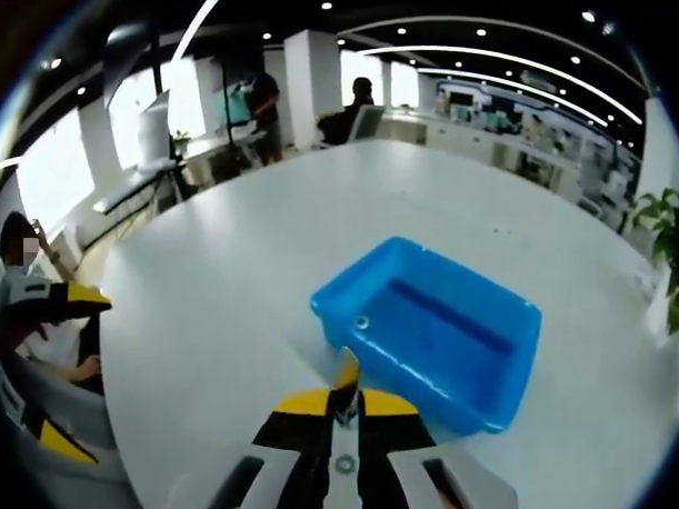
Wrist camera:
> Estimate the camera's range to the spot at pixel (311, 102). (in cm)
306.2 centimetres.
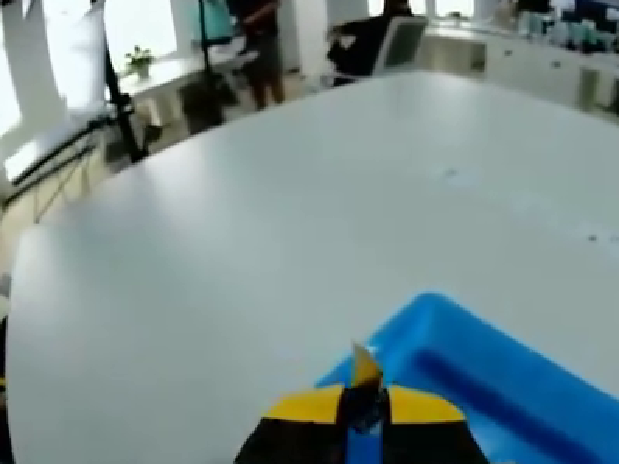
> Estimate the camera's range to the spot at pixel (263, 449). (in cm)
6.4 centimetres.
